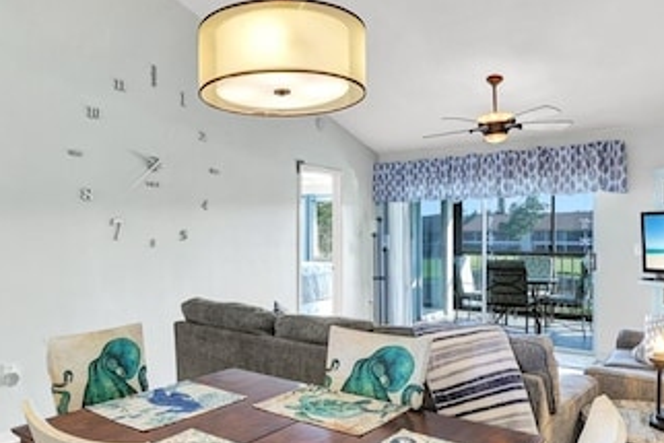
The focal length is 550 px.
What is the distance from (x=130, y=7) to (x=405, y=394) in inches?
145

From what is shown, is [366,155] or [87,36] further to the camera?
[366,155]

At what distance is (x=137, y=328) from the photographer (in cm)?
212

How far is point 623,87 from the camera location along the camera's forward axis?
4967mm

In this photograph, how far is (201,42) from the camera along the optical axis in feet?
5.12

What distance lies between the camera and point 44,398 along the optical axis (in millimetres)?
3526

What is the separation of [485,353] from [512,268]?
15.3ft

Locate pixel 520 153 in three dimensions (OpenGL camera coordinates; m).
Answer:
(2.10, 0.76, -6.37)

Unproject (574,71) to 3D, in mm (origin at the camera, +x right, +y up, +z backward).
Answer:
(1979, 1235, -4725)

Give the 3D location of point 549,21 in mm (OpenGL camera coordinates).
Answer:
(1530, 1418, -4072)

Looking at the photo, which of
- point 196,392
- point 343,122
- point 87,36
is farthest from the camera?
point 343,122

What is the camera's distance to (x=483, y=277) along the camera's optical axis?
7023 millimetres

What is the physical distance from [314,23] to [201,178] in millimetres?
3520

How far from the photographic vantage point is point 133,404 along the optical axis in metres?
1.81

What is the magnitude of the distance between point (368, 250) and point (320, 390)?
5.31 m

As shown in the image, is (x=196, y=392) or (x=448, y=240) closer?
(x=196, y=392)

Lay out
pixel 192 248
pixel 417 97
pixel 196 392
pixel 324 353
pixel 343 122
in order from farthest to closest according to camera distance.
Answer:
pixel 343 122 > pixel 417 97 > pixel 192 248 > pixel 324 353 > pixel 196 392

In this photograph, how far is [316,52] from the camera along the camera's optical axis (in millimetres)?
1418

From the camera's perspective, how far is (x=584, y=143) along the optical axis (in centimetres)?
603

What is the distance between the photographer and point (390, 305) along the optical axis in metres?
7.52

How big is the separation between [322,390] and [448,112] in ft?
14.3

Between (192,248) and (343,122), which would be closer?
(192,248)

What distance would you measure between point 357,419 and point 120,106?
3.26 m
